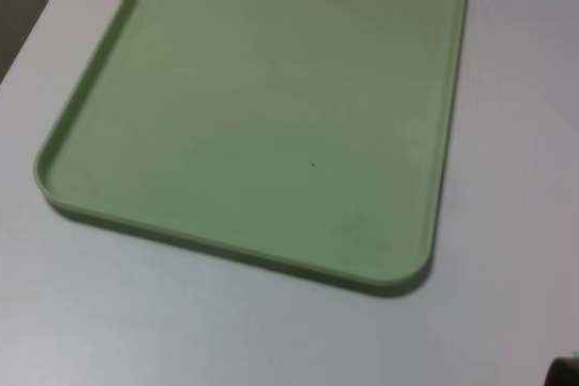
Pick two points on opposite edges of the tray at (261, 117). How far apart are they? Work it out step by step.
True size ~ 27.0 cm
Edges: (70, 98), (445, 150)
Apparent size = sqrt((445 - 70)**2 + (150 - 98)**2) = 379 px
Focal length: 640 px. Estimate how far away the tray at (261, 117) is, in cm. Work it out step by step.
Distance = focal length * true size / apparent size = 640 * 27.0 / 379 = 45.6 cm
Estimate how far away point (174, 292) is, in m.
0.40
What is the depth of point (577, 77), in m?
0.50
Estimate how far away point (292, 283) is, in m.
0.41
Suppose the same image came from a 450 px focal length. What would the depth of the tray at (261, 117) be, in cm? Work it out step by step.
Distance = focal length * true size / apparent size = 450 * 27.0 / 379 = 32.1 cm
